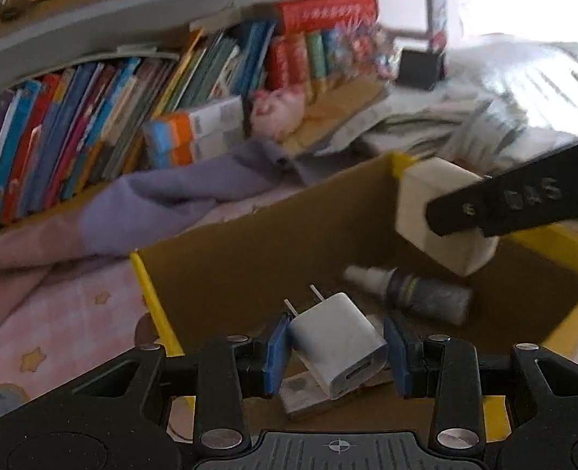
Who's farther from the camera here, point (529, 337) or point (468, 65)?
point (468, 65)
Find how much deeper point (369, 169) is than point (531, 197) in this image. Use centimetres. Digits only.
24.6
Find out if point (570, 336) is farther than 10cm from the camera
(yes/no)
Yes
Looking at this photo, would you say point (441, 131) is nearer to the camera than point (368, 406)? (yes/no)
No
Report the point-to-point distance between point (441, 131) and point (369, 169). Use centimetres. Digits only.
22.4
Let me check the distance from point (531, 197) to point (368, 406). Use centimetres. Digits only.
22.3
